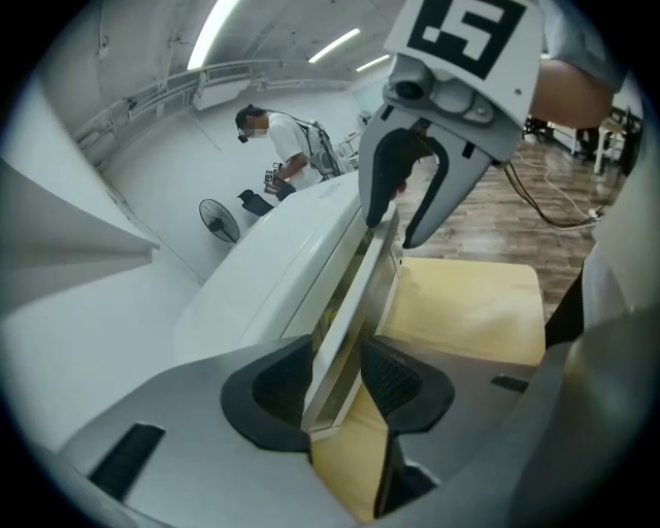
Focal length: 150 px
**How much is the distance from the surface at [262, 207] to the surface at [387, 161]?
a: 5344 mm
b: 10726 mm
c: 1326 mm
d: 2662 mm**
d

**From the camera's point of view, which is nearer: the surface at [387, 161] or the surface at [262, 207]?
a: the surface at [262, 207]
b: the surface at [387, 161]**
b

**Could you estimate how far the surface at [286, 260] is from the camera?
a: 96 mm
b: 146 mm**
b

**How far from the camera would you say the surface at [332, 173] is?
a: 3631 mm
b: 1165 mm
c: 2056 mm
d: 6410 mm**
b

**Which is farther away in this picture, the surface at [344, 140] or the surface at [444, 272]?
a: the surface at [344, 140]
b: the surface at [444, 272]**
a

